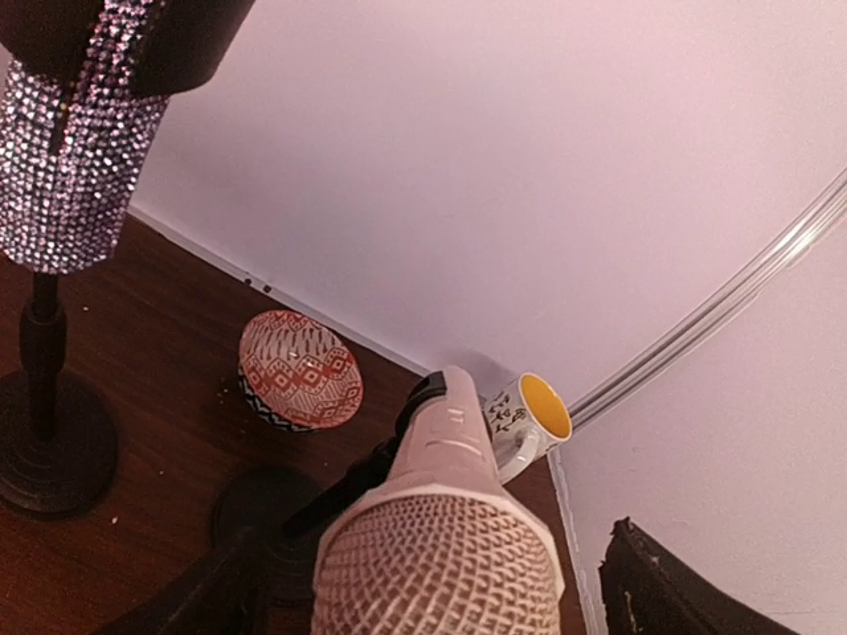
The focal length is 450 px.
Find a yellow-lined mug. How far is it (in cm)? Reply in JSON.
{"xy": [527, 417], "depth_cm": 43.4}
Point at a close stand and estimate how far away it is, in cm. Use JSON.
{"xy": [57, 429], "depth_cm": 21.7}
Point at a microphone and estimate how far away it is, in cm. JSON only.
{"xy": [437, 554], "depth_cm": 7.0}
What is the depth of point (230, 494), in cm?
29.0
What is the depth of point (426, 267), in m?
0.51
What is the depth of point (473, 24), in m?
0.34
